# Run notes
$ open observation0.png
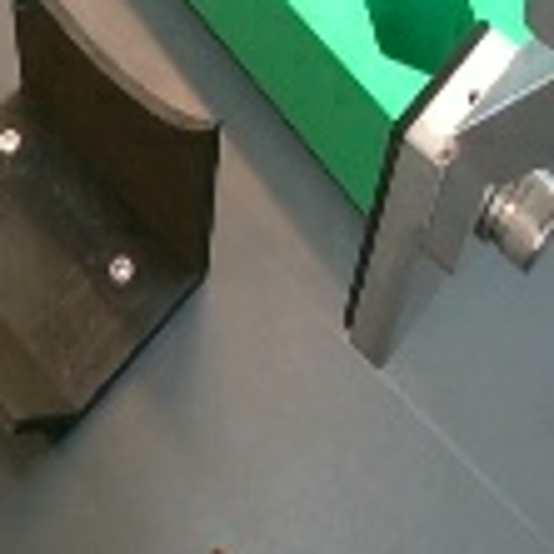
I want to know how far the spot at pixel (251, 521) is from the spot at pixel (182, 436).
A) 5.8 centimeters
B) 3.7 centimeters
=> B
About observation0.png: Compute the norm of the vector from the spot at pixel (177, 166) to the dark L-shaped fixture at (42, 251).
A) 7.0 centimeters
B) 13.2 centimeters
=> A
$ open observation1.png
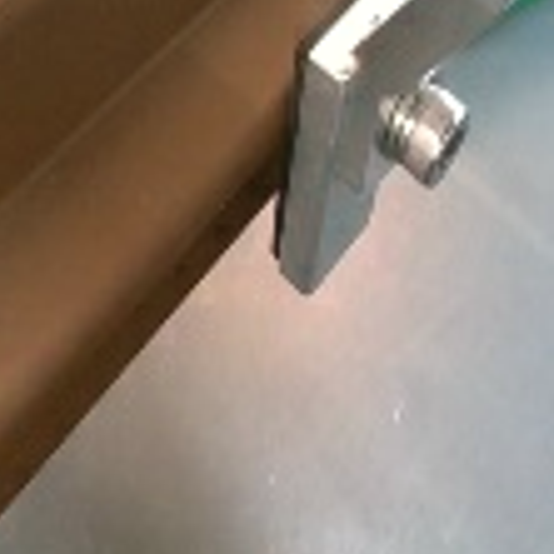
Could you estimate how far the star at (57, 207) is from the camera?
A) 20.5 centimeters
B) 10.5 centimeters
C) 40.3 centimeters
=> B
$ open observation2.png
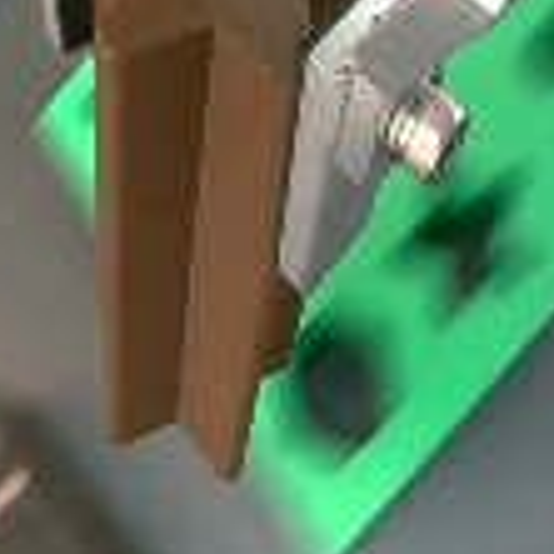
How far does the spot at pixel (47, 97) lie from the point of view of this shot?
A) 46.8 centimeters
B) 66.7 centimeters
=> A
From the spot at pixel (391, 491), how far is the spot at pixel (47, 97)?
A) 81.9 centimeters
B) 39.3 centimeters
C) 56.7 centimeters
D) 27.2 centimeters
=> D
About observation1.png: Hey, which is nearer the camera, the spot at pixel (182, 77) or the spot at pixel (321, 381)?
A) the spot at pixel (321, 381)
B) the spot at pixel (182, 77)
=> B
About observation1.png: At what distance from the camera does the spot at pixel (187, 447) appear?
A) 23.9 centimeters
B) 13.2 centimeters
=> A
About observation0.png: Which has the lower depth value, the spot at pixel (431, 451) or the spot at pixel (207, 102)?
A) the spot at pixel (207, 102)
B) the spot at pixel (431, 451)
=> B
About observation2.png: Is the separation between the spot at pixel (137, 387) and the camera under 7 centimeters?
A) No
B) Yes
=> A
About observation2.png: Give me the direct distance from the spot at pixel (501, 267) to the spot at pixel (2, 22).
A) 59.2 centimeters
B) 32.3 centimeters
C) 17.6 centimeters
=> B
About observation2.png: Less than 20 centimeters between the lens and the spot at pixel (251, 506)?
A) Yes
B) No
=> B
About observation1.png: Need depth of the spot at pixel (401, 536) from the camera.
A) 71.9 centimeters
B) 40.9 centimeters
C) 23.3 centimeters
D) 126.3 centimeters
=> C
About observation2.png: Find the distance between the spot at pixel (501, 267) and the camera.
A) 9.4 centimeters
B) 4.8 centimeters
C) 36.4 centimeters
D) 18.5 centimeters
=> C
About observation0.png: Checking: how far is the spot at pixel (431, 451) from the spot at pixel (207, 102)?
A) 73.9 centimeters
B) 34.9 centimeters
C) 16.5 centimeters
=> C
